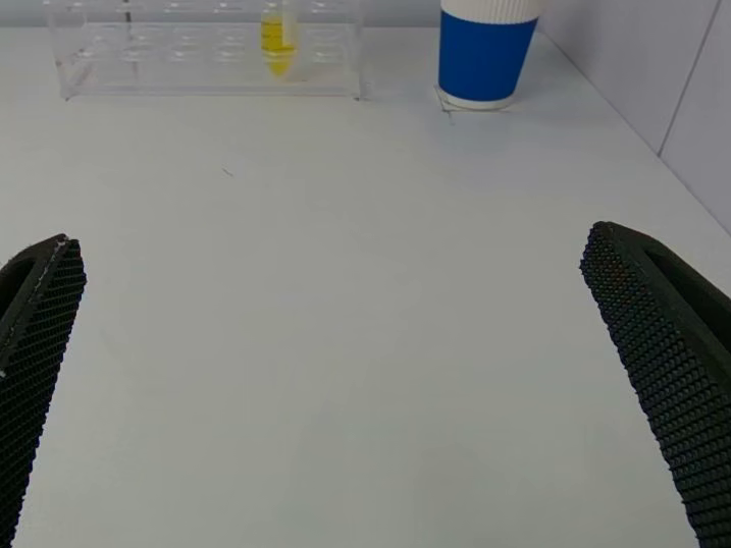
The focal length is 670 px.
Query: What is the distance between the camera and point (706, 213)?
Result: 42.6 centimeters
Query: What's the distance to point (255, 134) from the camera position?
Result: 46.9 centimeters
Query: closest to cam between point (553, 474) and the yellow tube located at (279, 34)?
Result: Point (553, 474)
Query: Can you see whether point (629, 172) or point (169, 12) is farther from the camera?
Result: Point (169, 12)
